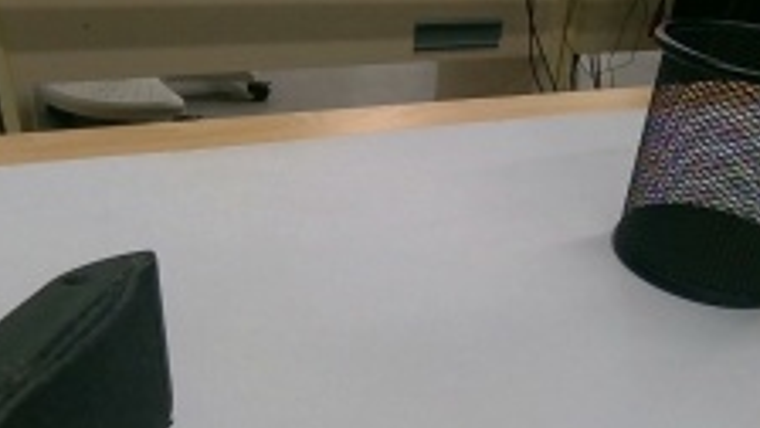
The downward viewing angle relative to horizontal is 28°.
